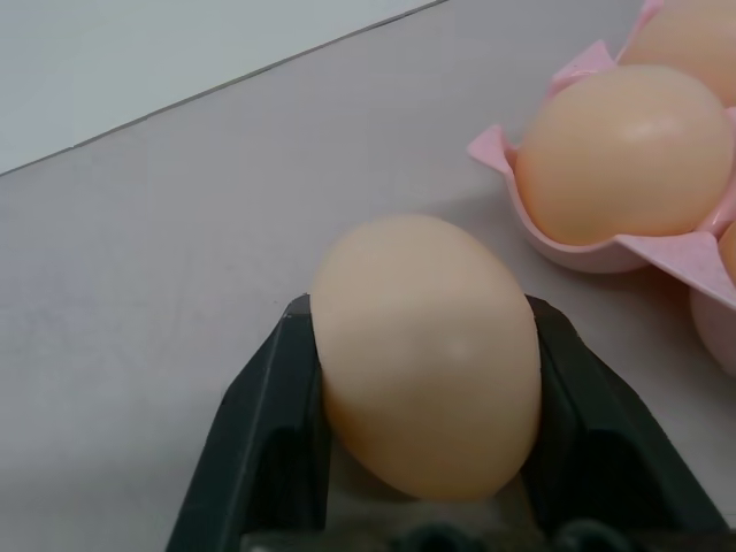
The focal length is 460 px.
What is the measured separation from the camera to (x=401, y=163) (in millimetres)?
126

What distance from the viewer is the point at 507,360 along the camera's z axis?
65 millimetres

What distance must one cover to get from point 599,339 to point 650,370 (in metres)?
0.010

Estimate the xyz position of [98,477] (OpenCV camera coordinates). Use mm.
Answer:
(-49, 36, 81)

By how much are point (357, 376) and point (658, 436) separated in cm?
4.1

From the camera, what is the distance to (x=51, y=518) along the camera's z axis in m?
0.077

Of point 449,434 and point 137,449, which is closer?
point 449,434

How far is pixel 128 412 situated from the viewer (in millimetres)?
88

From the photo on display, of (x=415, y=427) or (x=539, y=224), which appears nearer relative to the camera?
(x=415, y=427)

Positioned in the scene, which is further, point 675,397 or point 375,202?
point 375,202

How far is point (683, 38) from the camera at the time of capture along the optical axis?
0.097 m

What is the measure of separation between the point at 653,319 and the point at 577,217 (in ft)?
0.108

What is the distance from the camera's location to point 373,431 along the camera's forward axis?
0.214 ft

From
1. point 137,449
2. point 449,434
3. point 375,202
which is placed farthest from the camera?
point 375,202

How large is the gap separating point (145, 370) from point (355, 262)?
0.175ft

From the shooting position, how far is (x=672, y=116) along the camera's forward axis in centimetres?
7.6

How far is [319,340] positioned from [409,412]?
0.018 metres

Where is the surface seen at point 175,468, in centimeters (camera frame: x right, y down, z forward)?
(-3.5, 3.5, 8.1)

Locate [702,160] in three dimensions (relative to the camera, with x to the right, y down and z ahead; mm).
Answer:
(56, -20, 75)

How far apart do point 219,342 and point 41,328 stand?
1.63 inches

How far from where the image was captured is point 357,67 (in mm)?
156

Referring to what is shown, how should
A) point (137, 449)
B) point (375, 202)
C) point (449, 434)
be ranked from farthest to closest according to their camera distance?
point (375, 202), point (137, 449), point (449, 434)

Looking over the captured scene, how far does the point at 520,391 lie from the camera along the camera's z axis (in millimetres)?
65
